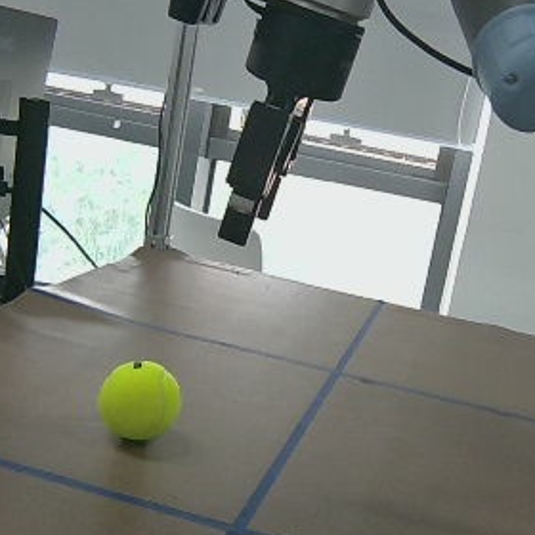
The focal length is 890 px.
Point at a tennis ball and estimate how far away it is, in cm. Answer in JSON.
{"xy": [140, 394], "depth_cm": 73.7}
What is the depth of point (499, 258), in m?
2.529
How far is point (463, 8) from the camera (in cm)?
60.7
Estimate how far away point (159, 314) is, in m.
1.114
